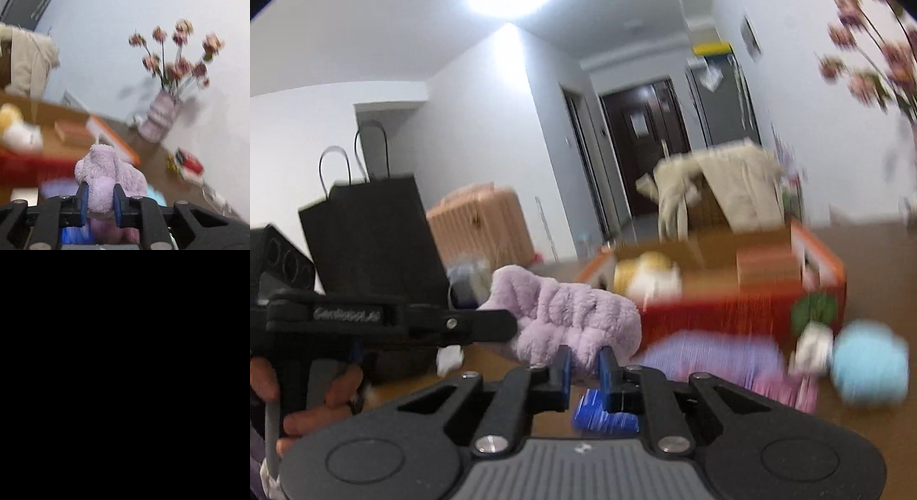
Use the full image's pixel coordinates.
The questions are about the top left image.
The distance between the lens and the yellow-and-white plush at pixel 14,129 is 343 mm.
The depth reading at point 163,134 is 1037 mm.
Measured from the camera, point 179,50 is 1044 mm away.
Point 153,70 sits 873 mm from the camera.
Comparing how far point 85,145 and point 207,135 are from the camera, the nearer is point 85,145.
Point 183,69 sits 797 mm from the camera.
